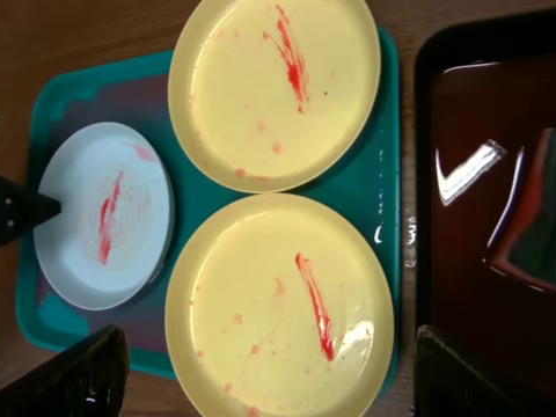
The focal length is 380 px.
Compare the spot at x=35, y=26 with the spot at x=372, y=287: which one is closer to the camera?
The spot at x=372, y=287.

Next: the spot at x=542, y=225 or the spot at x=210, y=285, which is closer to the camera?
That would be the spot at x=542, y=225.

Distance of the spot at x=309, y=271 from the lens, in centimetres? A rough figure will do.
It's about 29 cm away.

